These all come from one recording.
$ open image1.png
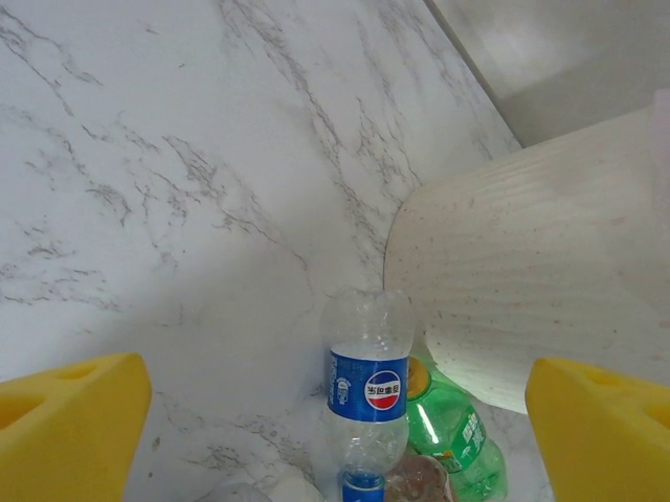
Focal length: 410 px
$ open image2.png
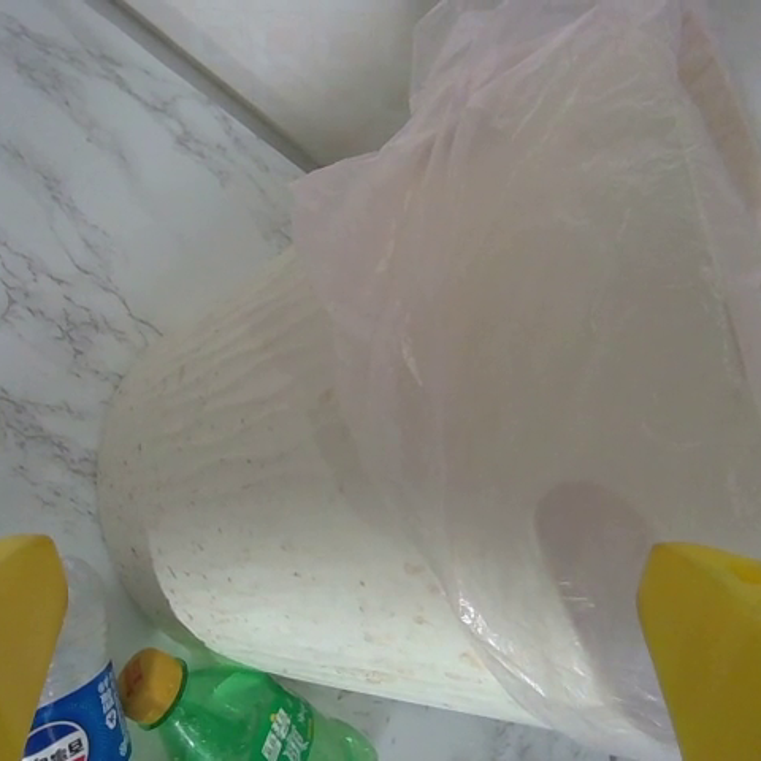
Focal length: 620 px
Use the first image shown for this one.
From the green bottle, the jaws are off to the left as seen in the photo.
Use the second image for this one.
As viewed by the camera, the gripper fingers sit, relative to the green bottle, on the right.
